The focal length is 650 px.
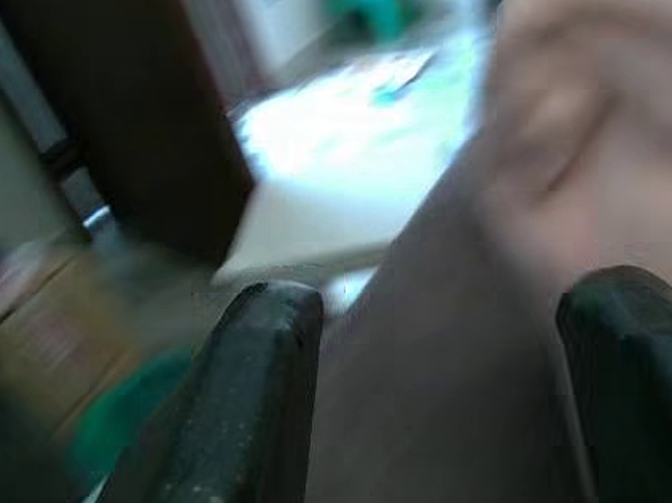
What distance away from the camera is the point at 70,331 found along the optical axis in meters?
0.952

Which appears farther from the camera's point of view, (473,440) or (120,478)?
(473,440)

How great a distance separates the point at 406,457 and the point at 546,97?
192mm

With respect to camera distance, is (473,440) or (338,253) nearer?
(473,440)

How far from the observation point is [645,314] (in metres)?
0.078

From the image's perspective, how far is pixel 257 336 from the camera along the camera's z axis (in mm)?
75

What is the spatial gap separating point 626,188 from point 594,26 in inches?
1.86

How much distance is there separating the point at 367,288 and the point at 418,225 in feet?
0.268

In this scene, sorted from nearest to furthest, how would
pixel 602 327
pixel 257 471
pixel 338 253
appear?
pixel 257 471, pixel 602 327, pixel 338 253

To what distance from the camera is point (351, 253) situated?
0.896m

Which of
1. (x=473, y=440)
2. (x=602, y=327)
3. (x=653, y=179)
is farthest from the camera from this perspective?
(x=473, y=440)

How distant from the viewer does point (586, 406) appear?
90mm

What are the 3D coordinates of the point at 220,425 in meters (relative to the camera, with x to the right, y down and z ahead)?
(-0.011, 0.016, 0.062)

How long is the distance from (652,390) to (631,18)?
14.2 centimetres

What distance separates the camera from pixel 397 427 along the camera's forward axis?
325 millimetres

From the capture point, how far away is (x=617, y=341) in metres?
0.077

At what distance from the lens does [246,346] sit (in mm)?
73

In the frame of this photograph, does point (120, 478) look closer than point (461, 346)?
Yes

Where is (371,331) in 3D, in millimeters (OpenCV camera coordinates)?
(22, 50, 404)

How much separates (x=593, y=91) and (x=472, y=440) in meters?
0.190

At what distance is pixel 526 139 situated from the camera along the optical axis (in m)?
0.193

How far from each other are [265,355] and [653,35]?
15.5 cm

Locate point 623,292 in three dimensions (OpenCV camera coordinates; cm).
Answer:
(4.0, 0.6, 8.6)
